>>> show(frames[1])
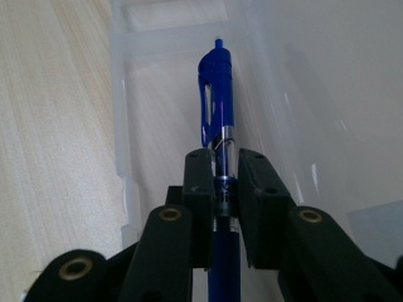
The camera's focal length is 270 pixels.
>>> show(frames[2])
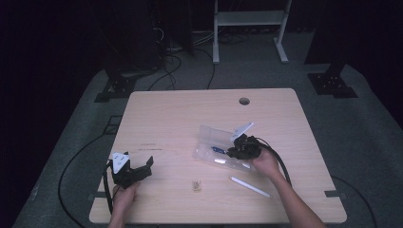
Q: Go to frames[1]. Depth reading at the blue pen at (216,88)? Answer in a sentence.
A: I'd say 11.1 cm.
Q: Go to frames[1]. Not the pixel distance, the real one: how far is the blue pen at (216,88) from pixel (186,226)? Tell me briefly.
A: Around 6.5 cm.
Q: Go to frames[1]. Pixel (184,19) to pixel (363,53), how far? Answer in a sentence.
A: I get 10.9 cm.
